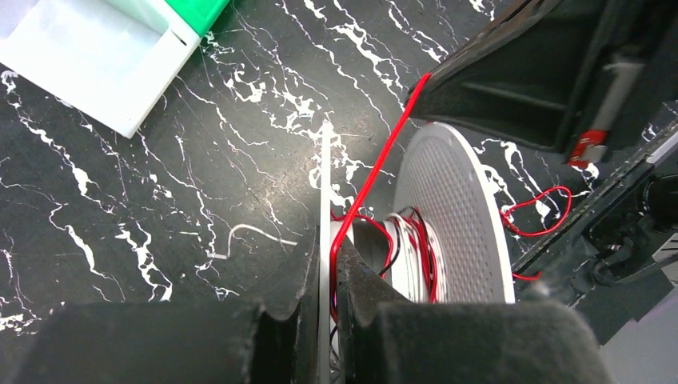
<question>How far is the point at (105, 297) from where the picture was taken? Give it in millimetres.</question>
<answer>roughly 328 millimetres</answer>
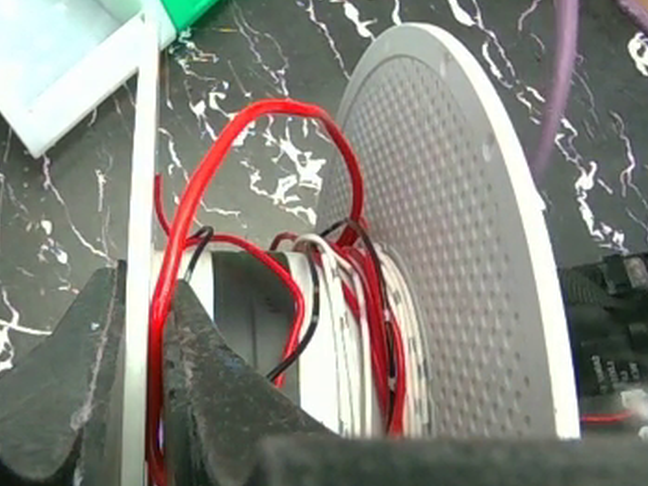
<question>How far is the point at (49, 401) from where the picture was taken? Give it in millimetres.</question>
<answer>roughly 82 millimetres</answer>
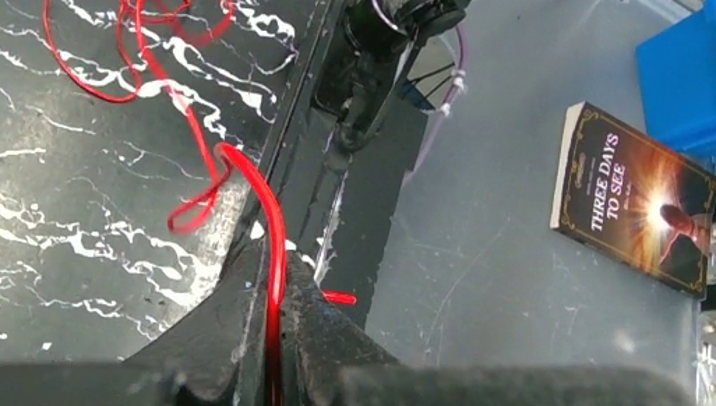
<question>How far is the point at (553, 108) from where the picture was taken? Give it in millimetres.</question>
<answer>roughly 684 millimetres</answer>
